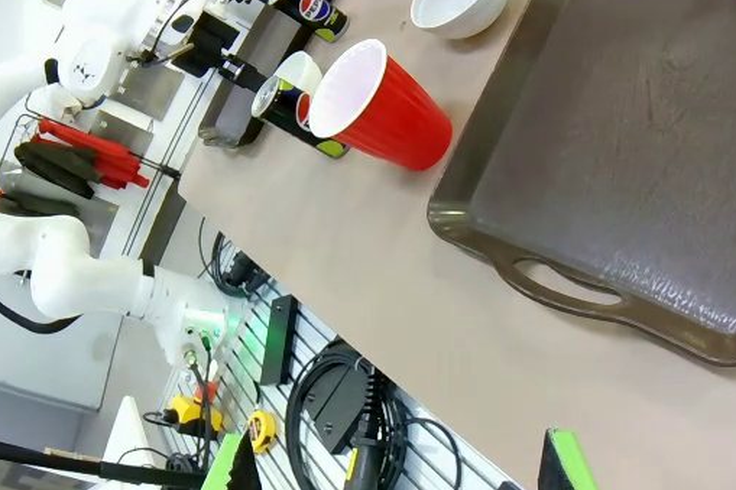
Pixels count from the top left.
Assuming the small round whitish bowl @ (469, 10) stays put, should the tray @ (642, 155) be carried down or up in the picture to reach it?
up
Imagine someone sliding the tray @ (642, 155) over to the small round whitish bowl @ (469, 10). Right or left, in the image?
left
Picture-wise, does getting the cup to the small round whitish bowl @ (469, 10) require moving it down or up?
up
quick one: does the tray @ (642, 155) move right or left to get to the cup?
left
